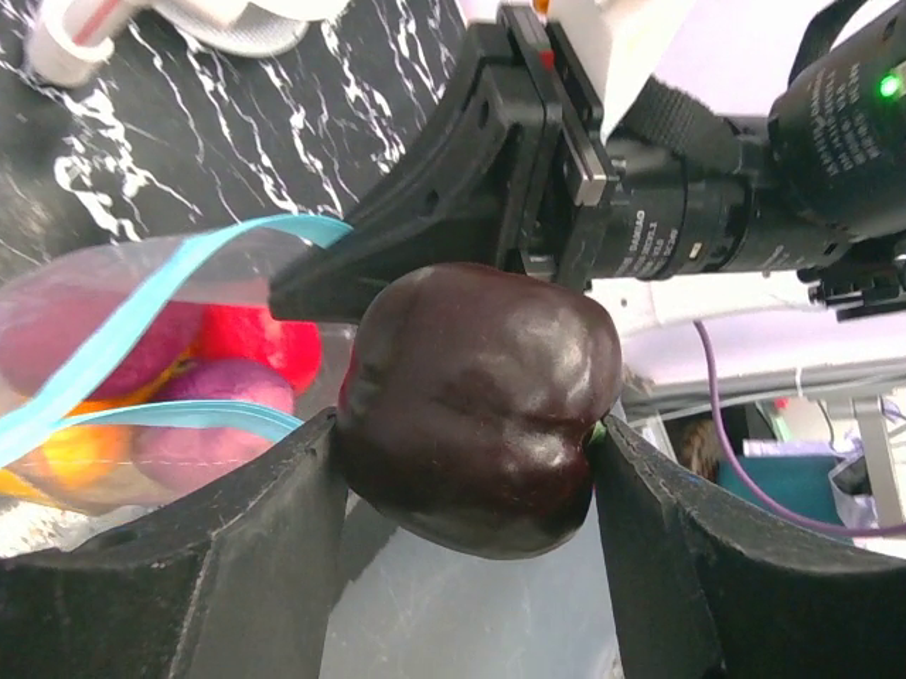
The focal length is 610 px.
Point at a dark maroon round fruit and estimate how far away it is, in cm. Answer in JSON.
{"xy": [479, 403], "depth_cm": 12.0}
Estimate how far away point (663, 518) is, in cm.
8.4
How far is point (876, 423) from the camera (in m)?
0.782
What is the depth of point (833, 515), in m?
1.194
